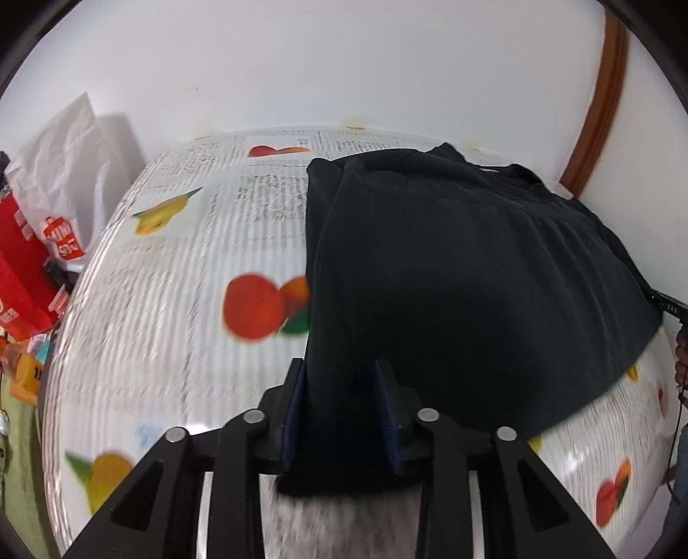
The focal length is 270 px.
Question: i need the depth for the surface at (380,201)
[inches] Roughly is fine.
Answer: 8 inches.

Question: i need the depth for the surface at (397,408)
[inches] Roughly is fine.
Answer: 3 inches.

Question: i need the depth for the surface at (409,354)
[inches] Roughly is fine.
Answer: 6 inches.

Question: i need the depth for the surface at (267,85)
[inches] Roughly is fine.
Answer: 12 inches.

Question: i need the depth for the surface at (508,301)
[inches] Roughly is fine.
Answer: 7 inches.

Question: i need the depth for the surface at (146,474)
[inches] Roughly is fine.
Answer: 2 inches.

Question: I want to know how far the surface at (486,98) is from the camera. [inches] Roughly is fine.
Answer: 13 inches.

